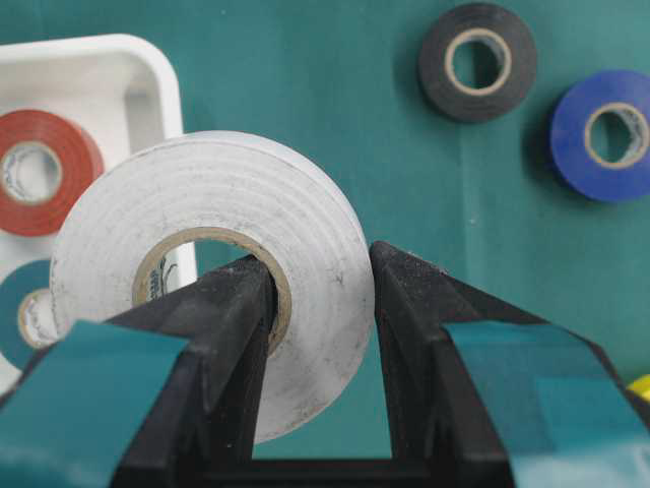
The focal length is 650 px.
From the viewpoint of this photo, the point at (x=321, y=355) is 14.8 centimetres away.
The point at (x=187, y=155) lies at a distance from the point at (x=385, y=430) of about 31.1 centimetres.
A string stretched from the point at (x=556, y=34) to the point at (x=291, y=437) would measure 29.5 centimetres.
The point at (x=260, y=240) appears at a camera distance of 13.9 centimetres.
Measured from the camera, the point at (x=243, y=105) is 39.4 centimetres away.
Judging by eye, the point at (x=385, y=430) is 40.4 centimetres from the camera.
Of the point at (x=187, y=155) and the point at (x=556, y=34), the camera is farther from the point at (x=556, y=34).
